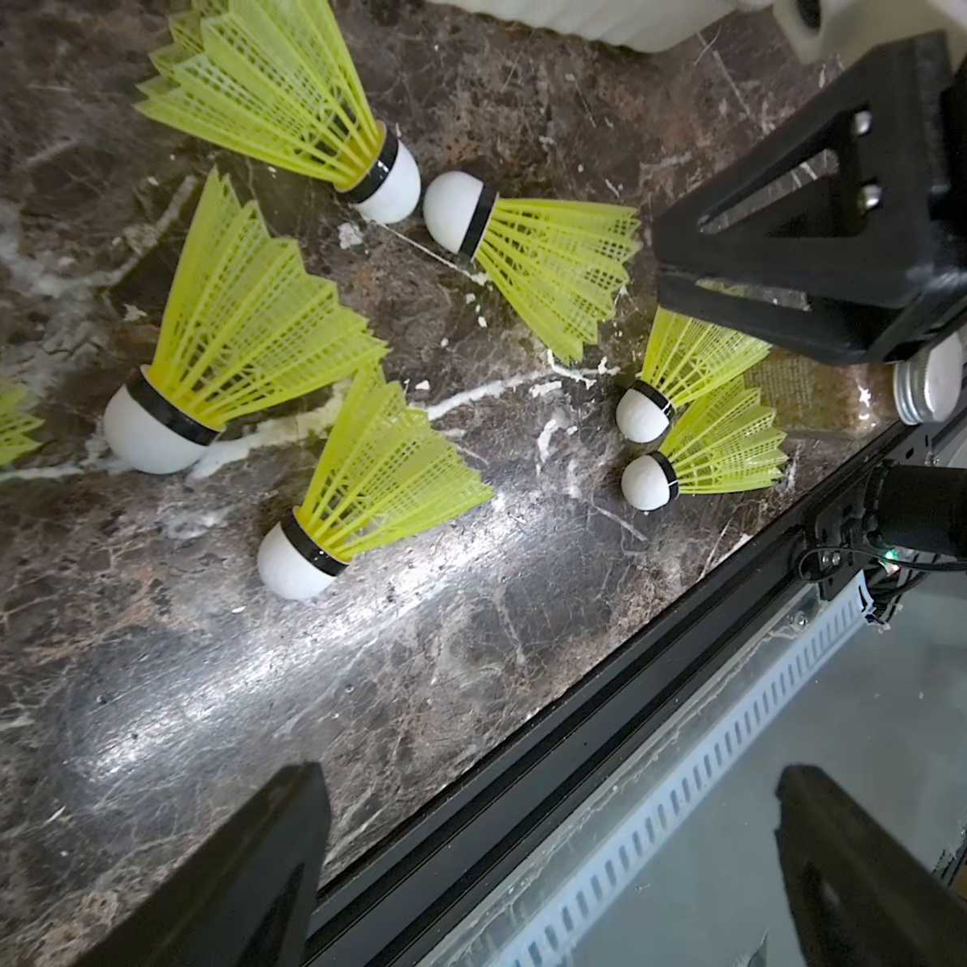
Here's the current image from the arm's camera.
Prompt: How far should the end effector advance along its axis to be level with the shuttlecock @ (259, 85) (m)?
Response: Roughly 0.110 meters.

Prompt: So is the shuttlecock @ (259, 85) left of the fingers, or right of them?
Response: Left.

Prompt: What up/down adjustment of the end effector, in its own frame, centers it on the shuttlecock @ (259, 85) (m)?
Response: 0.111 meters up.

